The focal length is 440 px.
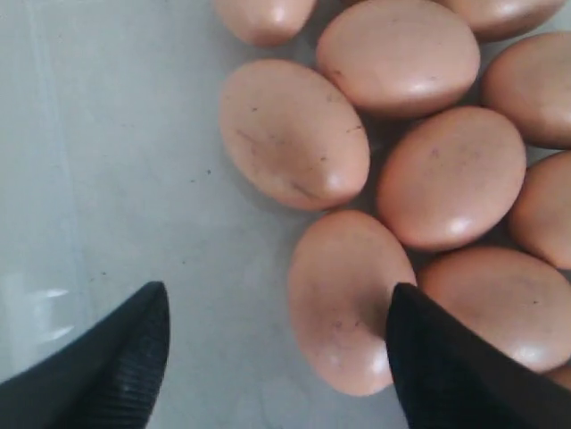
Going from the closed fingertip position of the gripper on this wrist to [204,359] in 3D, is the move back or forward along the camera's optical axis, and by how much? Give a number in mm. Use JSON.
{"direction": "forward", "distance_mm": 48}

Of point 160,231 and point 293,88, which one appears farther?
point 160,231

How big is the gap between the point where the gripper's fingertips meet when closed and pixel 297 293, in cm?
1.8

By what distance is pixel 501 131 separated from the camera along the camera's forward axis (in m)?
0.138

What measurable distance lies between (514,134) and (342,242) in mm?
64

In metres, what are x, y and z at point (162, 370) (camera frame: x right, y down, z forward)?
(-0.031, 0.044, 0.113)

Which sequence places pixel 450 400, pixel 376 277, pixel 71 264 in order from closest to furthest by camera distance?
pixel 450 400, pixel 376 277, pixel 71 264

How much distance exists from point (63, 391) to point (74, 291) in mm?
108

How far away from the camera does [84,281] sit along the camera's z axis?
0.550 ft

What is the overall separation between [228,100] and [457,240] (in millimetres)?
86

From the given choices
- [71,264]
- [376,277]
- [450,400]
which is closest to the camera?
[450,400]

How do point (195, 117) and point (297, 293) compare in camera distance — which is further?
point (195, 117)

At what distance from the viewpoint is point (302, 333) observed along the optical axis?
137mm

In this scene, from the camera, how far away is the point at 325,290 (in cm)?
13.1

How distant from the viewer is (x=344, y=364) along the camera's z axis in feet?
0.425

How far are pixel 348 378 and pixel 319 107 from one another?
8.1cm

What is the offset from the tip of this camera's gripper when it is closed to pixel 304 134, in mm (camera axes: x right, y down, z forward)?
(7, -50, 12)

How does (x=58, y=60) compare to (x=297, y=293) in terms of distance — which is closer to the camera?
(x=297, y=293)

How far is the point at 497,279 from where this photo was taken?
0.448 feet

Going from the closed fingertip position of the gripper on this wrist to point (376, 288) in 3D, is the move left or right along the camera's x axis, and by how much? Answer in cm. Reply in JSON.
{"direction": "right", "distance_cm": 2.8}

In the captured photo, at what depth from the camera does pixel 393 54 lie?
0.139m

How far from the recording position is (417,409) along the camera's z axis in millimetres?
100

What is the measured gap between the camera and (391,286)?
0.129 meters

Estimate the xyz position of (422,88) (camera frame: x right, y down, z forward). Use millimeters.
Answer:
(44, -35, 142)

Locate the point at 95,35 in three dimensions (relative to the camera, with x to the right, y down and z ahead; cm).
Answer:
(-7.6, -6.5, 17.8)

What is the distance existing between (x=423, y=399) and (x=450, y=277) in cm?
5.2

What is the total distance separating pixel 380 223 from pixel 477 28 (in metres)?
0.077
